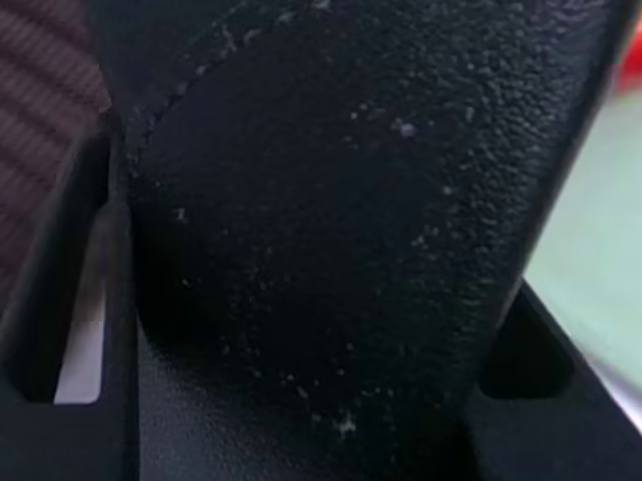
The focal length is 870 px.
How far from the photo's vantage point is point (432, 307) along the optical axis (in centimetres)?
7.6

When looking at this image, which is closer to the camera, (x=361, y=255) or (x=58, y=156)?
(x=361, y=255)

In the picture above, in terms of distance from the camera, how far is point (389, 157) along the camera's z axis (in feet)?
0.233

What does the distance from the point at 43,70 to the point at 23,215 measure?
0.225 ft

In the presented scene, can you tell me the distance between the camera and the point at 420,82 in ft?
0.223

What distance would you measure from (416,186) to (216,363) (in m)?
0.030

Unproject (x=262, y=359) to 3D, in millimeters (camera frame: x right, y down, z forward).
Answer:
(-6, 11, 85)

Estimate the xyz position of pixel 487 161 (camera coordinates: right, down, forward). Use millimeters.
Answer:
(13, -6, 70)

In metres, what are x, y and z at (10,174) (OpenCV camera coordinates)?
(-0.146, -0.030, 0.389)

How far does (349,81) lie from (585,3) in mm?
18

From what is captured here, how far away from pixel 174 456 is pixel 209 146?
0.130 feet

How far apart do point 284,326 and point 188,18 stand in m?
0.030

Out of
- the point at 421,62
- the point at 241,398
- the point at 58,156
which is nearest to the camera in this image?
the point at 421,62

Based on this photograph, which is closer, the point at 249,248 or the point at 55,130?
the point at 249,248

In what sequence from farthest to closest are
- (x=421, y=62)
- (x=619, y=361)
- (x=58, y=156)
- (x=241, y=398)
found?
(x=58, y=156), (x=619, y=361), (x=241, y=398), (x=421, y=62)

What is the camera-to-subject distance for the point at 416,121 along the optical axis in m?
0.069

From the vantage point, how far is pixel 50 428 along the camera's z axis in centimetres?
7.1

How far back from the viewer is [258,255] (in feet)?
0.261

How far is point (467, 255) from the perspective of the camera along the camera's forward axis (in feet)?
0.241

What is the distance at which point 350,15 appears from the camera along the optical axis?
0.067 meters

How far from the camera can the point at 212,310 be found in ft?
0.280
